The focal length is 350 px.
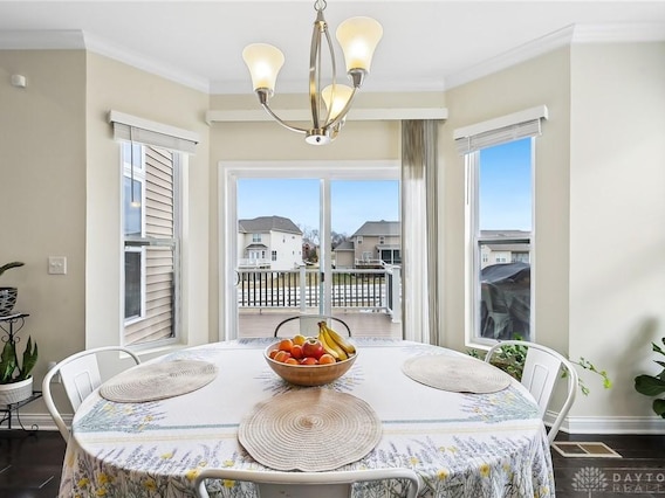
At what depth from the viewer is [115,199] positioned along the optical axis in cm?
248

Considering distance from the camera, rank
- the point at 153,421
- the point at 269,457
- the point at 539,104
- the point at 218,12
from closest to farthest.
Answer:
1. the point at 269,457
2. the point at 153,421
3. the point at 218,12
4. the point at 539,104

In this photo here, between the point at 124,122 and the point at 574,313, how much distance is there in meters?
3.35

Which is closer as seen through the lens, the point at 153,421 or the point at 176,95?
the point at 153,421

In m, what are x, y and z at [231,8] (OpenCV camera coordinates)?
(-0.60, -1.43, 2.06)

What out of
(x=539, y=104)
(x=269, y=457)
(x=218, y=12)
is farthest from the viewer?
(x=539, y=104)

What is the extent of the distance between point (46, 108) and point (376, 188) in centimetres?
249

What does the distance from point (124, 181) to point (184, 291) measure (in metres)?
0.97

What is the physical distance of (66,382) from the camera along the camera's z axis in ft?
4.72

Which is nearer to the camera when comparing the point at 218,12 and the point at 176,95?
the point at 218,12

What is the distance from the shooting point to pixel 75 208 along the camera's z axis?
2335 mm

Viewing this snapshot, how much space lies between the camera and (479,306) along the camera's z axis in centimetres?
288

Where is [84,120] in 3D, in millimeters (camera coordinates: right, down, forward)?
(-1677, -868, 2326)

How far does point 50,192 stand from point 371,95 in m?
2.48

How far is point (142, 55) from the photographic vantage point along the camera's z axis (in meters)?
2.52

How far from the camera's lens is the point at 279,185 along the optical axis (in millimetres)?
3103

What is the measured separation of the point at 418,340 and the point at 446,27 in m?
2.29

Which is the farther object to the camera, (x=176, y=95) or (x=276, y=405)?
(x=176, y=95)

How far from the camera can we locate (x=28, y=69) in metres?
2.33

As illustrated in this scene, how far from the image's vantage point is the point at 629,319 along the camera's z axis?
2311 mm

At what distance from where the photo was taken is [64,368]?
4.85 feet

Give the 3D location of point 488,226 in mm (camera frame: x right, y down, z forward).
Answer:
(1258, -185, 2819)

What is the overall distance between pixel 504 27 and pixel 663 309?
2113mm
